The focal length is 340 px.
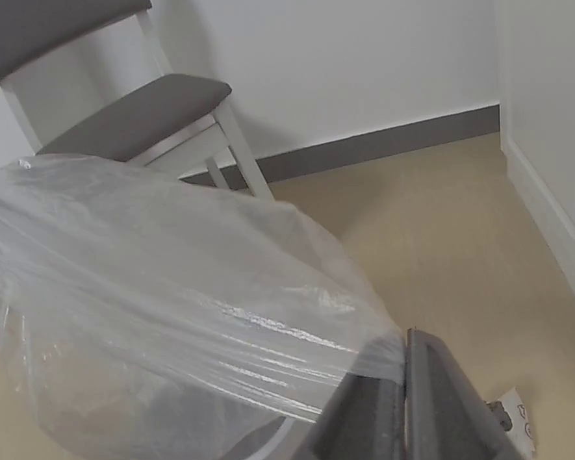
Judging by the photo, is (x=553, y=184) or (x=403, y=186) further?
(x=403, y=186)

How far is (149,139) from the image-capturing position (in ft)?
1.478

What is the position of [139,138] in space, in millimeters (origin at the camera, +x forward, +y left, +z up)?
(443, 203, 113)

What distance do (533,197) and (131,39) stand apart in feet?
3.310

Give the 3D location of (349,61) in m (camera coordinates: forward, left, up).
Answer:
(0.764, -0.140, 0.419)

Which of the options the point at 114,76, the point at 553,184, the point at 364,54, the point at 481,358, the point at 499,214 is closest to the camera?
the point at 553,184

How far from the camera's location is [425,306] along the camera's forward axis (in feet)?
1.910

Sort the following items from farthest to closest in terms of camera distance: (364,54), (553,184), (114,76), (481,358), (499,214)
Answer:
(114,76), (364,54), (499,214), (481,358), (553,184)

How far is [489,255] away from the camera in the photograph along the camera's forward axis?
591 millimetres

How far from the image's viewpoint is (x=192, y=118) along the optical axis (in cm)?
47.1

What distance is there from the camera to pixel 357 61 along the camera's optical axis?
29.93 inches

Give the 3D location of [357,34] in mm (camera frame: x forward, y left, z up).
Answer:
(710, -148, 468)

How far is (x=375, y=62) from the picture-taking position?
751 millimetres

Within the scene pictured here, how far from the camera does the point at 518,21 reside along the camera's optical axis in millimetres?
337

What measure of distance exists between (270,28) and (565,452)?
1002mm

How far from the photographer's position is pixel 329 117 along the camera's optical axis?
2.912ft

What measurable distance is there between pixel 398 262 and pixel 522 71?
442 millimetres

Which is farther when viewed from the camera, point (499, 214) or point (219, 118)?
point (499, 214)

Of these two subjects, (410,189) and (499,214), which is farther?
(410,189)

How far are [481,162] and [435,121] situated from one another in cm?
17.8

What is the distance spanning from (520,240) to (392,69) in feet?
1.717

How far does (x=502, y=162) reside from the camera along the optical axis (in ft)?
2.430

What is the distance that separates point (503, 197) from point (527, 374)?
420mm
